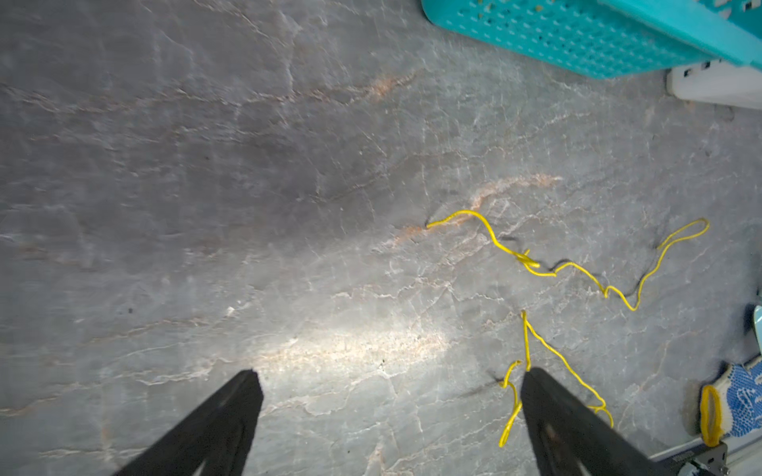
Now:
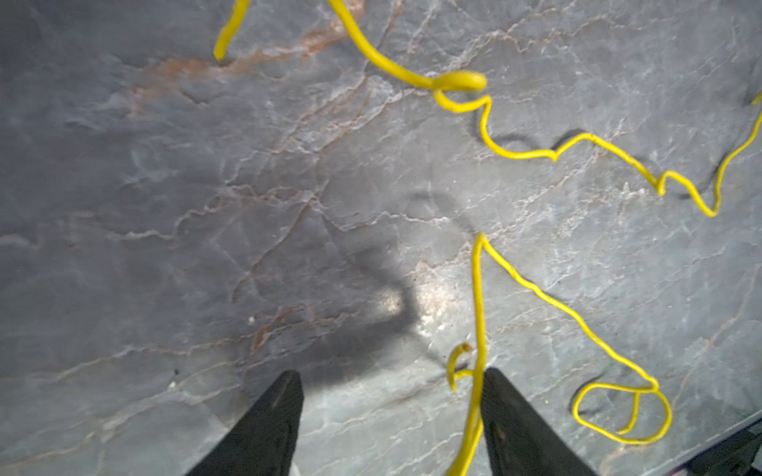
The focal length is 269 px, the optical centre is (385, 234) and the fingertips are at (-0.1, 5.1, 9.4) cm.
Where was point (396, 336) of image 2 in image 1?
[474, 357]
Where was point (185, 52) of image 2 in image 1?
[415, 224]
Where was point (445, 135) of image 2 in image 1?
[506, 259]
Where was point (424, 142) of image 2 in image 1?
[496, 262]
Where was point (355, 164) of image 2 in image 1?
[468, 270]
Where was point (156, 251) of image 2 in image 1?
[388, 303]
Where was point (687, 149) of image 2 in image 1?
[622, 271]
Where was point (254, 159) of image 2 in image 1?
[430, 267]
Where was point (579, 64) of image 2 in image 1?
[567, 228]
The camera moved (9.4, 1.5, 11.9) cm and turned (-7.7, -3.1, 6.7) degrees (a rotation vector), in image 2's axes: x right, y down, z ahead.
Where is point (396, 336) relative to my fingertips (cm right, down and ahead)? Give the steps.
In image 1: (474, 357)
Lens distortion: small
Corrected for the turn = (474, 357) rotated by (7.7, 3.1, -6.7) degrees = (497, 306)
Parallax in x = 497 − 396 = 101 px
Pixels from centre = 497 − 385 = 112 px
Depth = (focal length × move right − pixels from centre × move ahead) / parallax = (269 × 9.4 − 112 × 11.9) / 101 = (2528.6 − 1332.8) / 101 = 1195.8 / 101 = 11.8 cm
Right of the camera ≈ 0.5 cm
Down from the camera ≈ 4.2 cm
From the fingertips = (right, down, depth) − fingertips = (0.5, 4.2, 11.8) − (-0.1, 5.1, 9.4) = (0.6, -0.9, 2.4) cm
If I closed now, would that point be between the fingertips? no
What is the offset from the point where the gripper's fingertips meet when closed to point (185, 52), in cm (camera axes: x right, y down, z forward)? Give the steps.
In image 1: (415, 224)
Lens distortion: small
Corrected for the turn = (415, 224) rotated by (7.7, 3.1, -6.7) degrees = (427, 183)
Parallax in x = 427 − 185 = 242 px
Pixels from centre = 427 − 385 = 42 px
Depth = (focal length × move right − pixels from centre × move ahead) / parallax = (269 × 9.4 − 42 × 11.9) / 242 = (2528.6 − 499.8) / 242 = 2028.8 / 242 = 8.4 cm
Right of the camera ≈ -6.3 cm
Down from the camera ≈ -5.3 cm
From the fingertips = (right, down, depth) − fingertips = (-6.3, -5.3, 8.4) − (-0.1, 5.1, 9.4) = (-6.2, -10.4, -1.0) cm
If I closed now, would that point be between the fingertips? no
